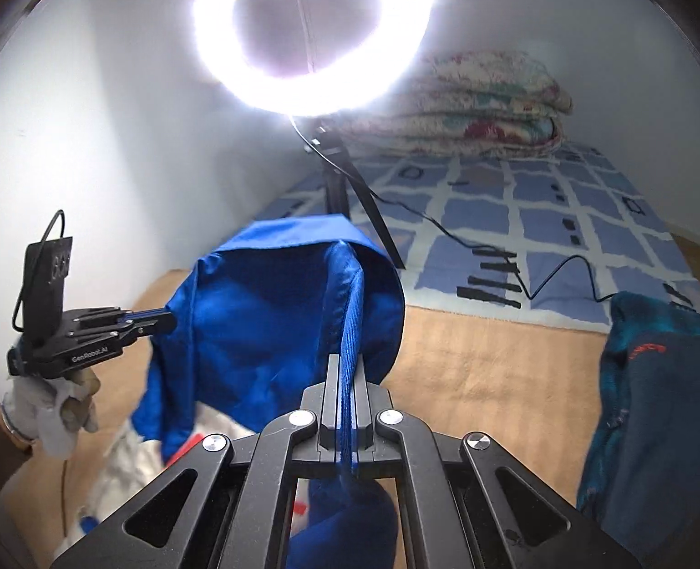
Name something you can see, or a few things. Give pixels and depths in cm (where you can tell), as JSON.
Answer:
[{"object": "ring light", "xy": [312, 47]}, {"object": "dark teal garment", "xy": [646, 397]}, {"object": "folded quilt", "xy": [478, 110], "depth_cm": 57.6}]

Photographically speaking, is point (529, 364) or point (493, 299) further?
point (493, 299)

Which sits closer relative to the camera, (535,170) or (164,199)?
(164,199)

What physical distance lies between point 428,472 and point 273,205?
2.130 ft

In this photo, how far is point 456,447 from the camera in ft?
0.213

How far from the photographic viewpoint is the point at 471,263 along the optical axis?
339mm

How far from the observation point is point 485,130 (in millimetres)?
604

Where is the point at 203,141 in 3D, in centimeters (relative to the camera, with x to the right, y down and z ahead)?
(-26.3, -26.0, 40.7)

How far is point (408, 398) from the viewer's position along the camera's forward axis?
208mm

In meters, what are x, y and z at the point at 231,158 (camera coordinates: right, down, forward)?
(-0.231, -0.250, 0.475)

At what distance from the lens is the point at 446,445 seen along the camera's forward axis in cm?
6.6

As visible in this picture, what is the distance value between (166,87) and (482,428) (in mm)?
594

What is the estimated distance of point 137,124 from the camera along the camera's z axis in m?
0.276

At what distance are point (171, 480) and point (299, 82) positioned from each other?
314 mm

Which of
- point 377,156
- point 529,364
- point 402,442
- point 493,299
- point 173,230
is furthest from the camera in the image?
point 377,156

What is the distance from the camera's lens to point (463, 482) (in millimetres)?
55

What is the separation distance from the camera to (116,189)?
28.7 centimetres

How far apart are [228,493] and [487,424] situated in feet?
0.623
